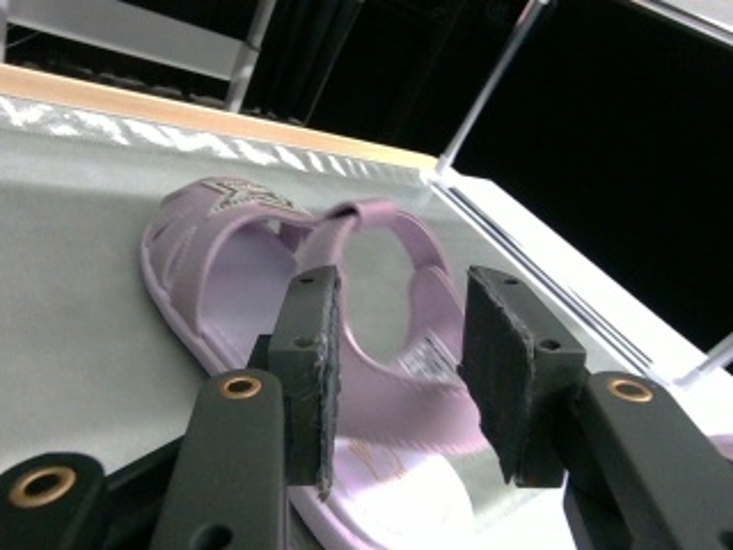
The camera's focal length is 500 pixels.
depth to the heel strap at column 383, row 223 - 15.6 cm
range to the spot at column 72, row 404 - 13.9 cm
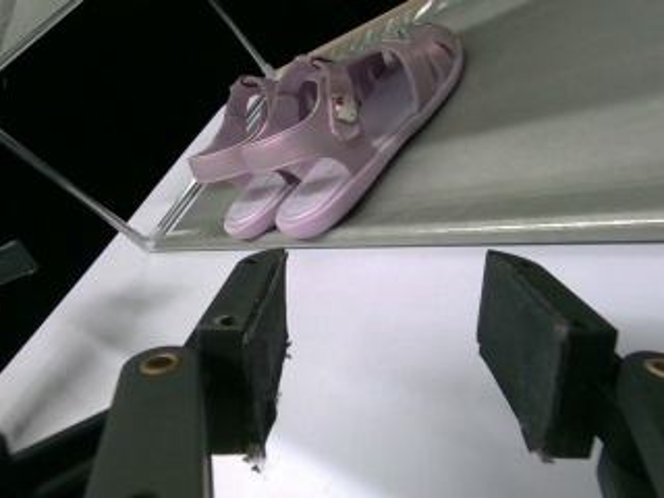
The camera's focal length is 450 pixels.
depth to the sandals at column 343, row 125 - 22.7 cm
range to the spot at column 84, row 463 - 6.3 cm
